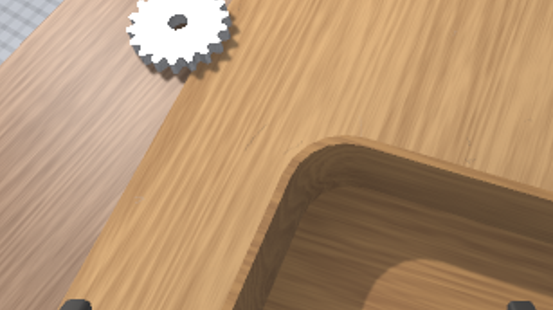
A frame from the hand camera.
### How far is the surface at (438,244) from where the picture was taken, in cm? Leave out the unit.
31.4

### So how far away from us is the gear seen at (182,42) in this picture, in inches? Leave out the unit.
14.8

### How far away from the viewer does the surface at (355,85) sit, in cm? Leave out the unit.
35.9

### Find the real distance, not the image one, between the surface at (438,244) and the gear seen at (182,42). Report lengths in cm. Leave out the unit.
15.6

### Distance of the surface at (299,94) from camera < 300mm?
no

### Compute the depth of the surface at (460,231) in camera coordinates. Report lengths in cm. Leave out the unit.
31.5

